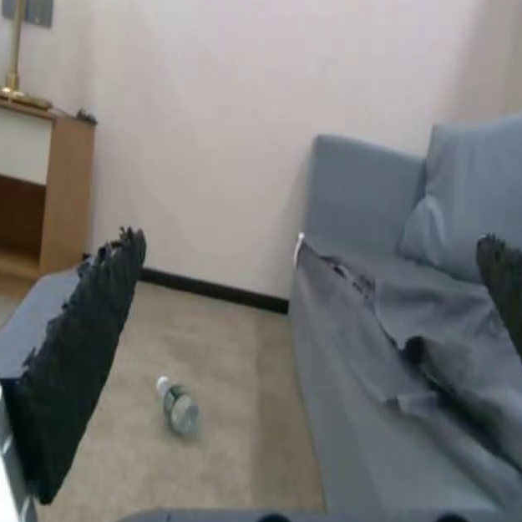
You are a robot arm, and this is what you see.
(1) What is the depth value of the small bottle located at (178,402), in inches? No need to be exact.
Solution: 33
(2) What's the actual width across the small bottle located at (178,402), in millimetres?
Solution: 75
